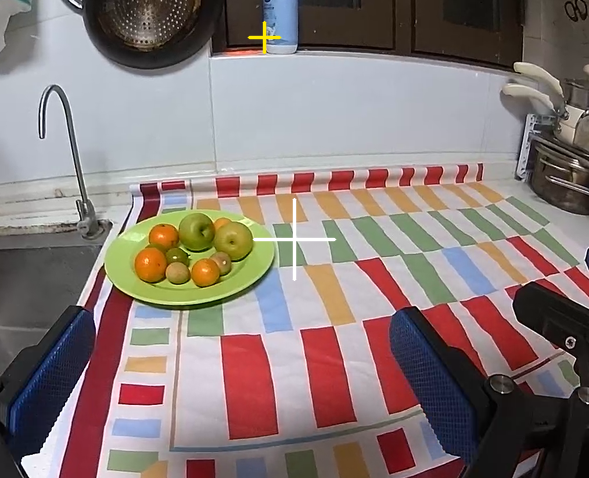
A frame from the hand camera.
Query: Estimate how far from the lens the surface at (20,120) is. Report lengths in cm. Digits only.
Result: 48.4
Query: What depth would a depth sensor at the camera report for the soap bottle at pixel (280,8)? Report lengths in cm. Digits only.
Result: 50.6
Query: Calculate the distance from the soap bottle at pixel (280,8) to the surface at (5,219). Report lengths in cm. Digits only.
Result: 65.8
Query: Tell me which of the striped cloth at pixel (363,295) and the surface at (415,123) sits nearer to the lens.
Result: striped cloth at pixel (363,295)
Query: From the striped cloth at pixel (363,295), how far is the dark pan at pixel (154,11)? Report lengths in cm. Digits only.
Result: 49.4
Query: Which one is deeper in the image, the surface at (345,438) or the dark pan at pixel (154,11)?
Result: dark pan at pixel (154,11)
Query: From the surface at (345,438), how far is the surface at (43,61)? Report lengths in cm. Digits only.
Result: 68.6
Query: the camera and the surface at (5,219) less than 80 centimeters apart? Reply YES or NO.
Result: YES
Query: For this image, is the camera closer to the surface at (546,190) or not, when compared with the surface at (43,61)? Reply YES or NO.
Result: NO
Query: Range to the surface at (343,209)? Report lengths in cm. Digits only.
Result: 60.2
